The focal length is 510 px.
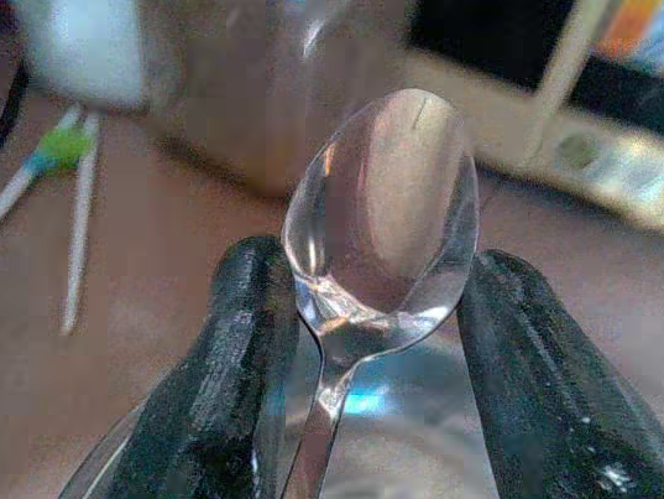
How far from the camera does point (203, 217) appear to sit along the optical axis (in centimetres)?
24.8

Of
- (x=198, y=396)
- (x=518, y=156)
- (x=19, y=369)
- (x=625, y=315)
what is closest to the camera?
(x=198, y=396)

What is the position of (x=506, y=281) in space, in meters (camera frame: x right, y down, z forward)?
(0.031, 0.006, 0.088)

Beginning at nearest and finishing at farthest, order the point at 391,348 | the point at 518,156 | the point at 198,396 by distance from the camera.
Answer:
the point at 198,396 < the point at 391,348 < the point at 518,156

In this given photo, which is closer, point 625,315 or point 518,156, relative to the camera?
point 625,315

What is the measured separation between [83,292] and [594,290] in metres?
0.24

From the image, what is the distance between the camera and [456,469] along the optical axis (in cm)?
17.1

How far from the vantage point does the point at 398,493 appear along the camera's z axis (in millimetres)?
162

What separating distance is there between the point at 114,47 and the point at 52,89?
0.185ft

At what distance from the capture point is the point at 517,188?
12.27 inches

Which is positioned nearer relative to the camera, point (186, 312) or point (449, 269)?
point (449, 269)

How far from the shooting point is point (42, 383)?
0.570ft

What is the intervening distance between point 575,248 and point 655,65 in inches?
3.94

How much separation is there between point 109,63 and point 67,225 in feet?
0.34

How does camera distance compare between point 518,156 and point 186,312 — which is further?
point 518,156

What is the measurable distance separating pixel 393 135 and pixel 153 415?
82 mm

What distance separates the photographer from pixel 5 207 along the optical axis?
226 mm

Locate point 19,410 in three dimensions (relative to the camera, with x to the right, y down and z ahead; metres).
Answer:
(-0.103, 0.053, 0.165)

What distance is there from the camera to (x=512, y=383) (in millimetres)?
71

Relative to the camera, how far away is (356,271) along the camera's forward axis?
4.21 inches

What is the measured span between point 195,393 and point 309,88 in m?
0.18

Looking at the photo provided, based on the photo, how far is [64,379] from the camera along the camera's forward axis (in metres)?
0.18

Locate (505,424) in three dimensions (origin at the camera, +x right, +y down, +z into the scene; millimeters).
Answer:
(26, 26, 73)
